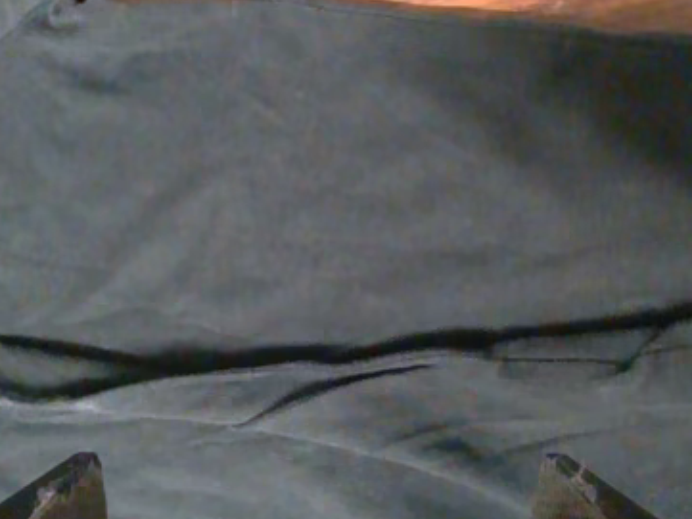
- camera range to the spot at 357,202: 21 centimetres
- nearer of the spot at 106,483 and the spot at 334,226: the spot at 334,226
- camera depth of the spot at 493,441: 20 centimetres
- sensor-to-spot at 156,108 distance: 24 centimetres
- range to the spot at 491,33: 19 centimetres
- depth at the spot at 207,295: 23 centimetres
- line length the spot at 207,295 to the spot at 357,202: 7 centimetres
